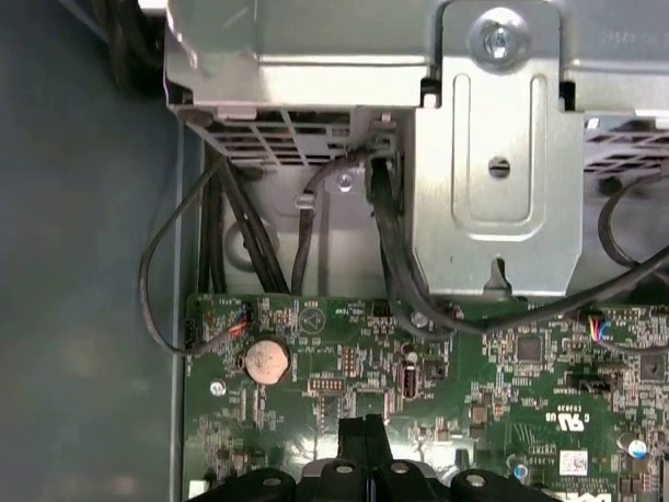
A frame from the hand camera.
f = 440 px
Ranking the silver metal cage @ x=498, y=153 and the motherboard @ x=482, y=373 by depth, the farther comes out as the motherboard.
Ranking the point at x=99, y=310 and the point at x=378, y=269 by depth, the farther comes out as the point at x=378, y=269.
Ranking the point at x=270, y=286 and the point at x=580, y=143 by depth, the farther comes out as the point at x=270, y=286.
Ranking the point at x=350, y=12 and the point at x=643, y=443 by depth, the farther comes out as the point at x=643, y=443.
